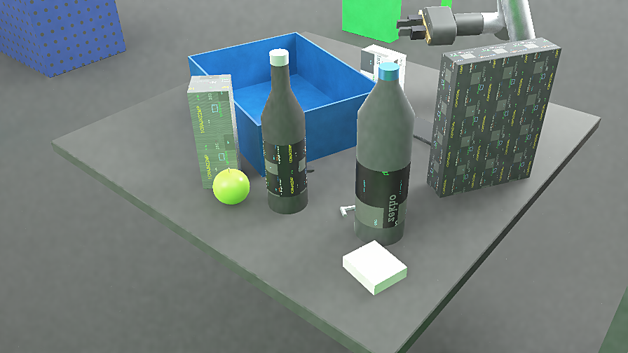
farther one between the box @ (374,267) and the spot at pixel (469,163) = the spot at pixel (469,163)
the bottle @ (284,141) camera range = 92.6 centimetres
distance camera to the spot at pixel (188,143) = 123.0 centimetres
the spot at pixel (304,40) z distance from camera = 141.7 centimetres
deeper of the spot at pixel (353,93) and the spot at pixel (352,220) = the spot at pixel (353,93)
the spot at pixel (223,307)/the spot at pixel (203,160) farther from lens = the spot at pixel (223,307)
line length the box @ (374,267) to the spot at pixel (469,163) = 29.8 centimetres
